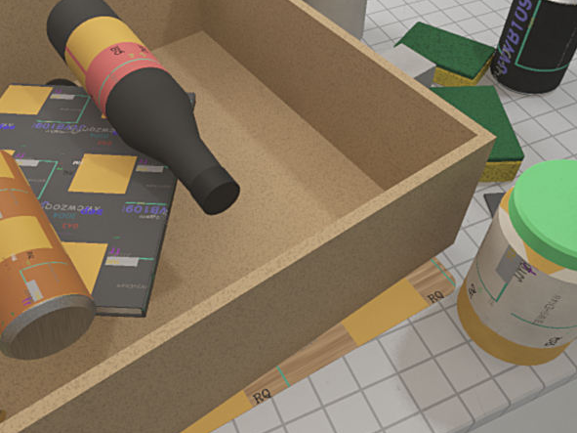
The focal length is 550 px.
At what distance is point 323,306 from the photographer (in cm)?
37.0

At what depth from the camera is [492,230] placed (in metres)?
0.342

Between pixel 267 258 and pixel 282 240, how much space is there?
22 mm

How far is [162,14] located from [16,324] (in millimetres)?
427

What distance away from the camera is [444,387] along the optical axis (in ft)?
1.248

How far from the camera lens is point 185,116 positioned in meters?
0.392

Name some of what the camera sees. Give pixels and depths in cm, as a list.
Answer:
- sponge (449, 54): 58.0 cm
- can (20, 263): 29.3 cm
- bottle (138, 96): 38.6 cm

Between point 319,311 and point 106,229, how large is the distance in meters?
0.154

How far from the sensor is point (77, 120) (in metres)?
0.455

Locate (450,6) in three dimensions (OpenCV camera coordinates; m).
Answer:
(0.203, -0.262, 0.687)

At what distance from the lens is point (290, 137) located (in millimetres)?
534

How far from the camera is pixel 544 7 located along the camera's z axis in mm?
503

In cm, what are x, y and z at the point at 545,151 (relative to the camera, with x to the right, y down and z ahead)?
(24.5, -6.1, 52.5)

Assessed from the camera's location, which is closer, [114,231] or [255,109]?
[114,231]

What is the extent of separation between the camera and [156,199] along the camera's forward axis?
15.38 inches

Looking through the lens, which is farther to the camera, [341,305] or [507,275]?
[341,305]

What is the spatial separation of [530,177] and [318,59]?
22.3cm

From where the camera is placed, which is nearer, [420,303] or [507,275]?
[507,275]
